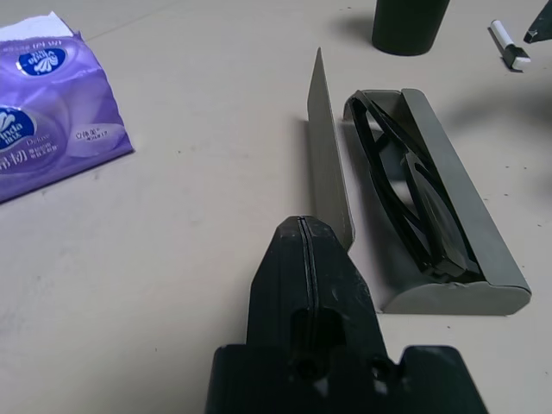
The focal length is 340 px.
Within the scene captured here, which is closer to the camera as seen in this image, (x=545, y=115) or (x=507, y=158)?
(x=507, y=158)

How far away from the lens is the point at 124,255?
0.172 m

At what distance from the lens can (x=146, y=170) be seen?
21.7cm

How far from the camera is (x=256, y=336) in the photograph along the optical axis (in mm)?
73

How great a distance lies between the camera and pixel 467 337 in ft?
0.461

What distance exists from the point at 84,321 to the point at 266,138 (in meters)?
0.154

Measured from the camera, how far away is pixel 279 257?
93mm

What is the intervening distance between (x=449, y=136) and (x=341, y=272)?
0.192 meters

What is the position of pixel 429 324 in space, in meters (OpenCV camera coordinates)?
(0.066, 0.051, 0.145)

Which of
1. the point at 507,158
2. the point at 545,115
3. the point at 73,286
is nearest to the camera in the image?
the point at 73,286

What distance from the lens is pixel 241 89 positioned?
287 mm

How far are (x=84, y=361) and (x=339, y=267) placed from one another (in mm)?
115

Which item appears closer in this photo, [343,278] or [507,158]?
[343,278]

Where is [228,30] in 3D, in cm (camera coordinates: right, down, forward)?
(-5.3, -19.8, 37.8)

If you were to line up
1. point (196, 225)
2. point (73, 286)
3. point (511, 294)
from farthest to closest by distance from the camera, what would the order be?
point (196, 225) > point (73, 286) > point (511, 294)

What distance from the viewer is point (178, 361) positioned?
0.136m

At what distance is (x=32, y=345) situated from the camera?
0.463 ft

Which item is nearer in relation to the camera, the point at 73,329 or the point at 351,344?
the point at 351,344

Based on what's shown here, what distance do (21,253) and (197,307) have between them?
0.330 ft

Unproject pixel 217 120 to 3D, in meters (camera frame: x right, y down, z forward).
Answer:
(-0.044, -0.066, 0.255)

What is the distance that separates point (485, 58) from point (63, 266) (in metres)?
0.384

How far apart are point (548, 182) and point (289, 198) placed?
0.158 meters

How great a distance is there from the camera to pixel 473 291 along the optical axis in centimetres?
13.3
